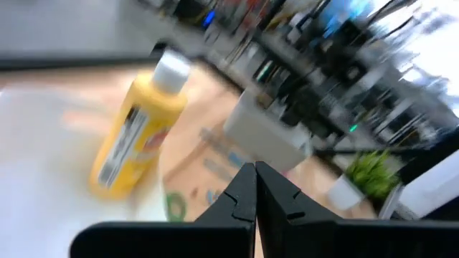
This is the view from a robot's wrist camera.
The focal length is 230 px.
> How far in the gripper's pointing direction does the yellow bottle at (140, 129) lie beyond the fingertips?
The forward distance from the fingertips along the gripper's axis to the yellow bottle at (140, 129) is 0.088 m.
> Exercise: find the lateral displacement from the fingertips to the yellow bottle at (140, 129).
The off-center distance of the yellow bottle at (140, 129) from the gripper centerline is 0.088 m left.
